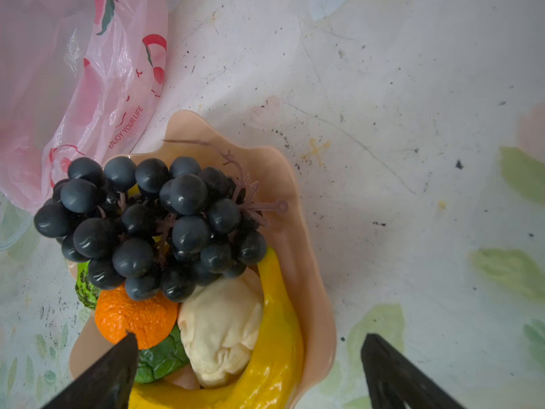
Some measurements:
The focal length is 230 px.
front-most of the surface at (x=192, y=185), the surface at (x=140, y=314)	The surface at (x=192, y=185).
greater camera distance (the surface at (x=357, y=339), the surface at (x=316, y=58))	The surface at (x=316, y=58).
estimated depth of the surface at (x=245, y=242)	0.12 metres.
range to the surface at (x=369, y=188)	0.18 metres.
